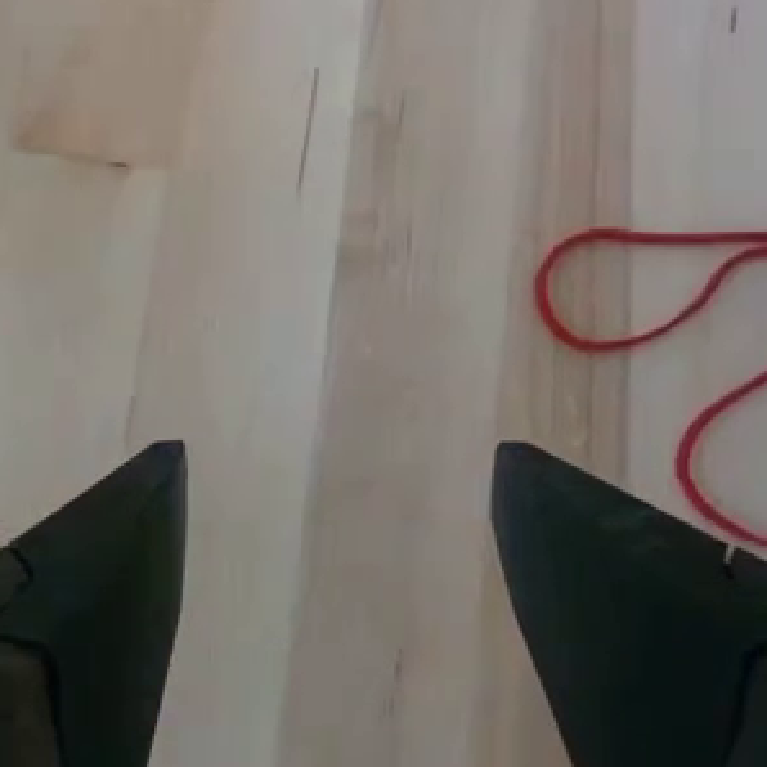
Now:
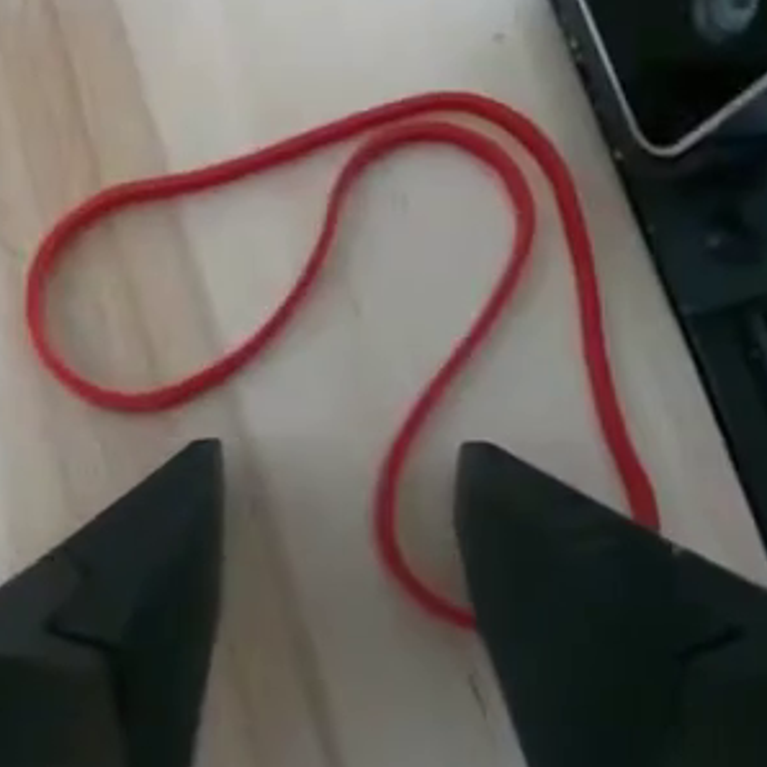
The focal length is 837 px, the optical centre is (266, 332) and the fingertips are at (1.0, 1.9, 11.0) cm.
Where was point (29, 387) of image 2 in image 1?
[527, 315]
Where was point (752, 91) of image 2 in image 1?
out of view
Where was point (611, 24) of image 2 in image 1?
out of view
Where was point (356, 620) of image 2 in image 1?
[654, 496]
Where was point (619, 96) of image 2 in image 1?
out of view
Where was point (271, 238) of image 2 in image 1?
[676, 281]
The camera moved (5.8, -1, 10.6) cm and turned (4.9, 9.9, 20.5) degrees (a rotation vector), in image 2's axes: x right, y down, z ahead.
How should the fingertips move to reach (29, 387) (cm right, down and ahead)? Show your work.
In image 1: (527, 315)
Lens distortion: small
Without the rotation = (527, 315) rotated by (-4.9, -9.9, -20.5) degrees = (369, 323)
Parallax in x = 369 - 29 = 340 px
Pixels from centre = 369 - 266 = 103 px
Depth = (focal length * move right - pixels from centre * move ahead) / parallax = (837 * 5.8 - 103 * 10.6) / 340 = (4854.6 - 1091.8) / 340 = 3762.8 / 340 = 11.1 cm
Right of the camera = (x - centre x) * depth / focal length = (29 - 266) * 11.1 / 837 = -3.1 cm
Down from the camera = (y - centre y) * depth / focal length = (387 - 332) * 11.1 / 837 = 0.7 cm
Offset = (right, down, depth) - fingertips = (-3.1, 0.7, 11.1) - (1.0, 1.9, 11.0) = (-4.1, -1.2, 0.1) cm
Is that point where the fingertips would close? maybe
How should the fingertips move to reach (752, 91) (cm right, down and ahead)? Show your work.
In image 1: out of view, so can't triangulate
Estimated depth: about 9.6 cm
Right of the camera = (x - centre x) * depth / focal length = (752 - 266) * 9.6 / 837 = 5.6 cm
Down from the camera = (y - centre y) * depth / focal length = (91 - 332) * 9.6 / 837 = -2.8 cm
Offset = (right, down, depth) - fingertips = (5.6, -2.8, 9.6) - (1.0, 1.9, 11.0) = (4.6, -4.7, -1.4) cm
Is that point where the fingertips would close? no
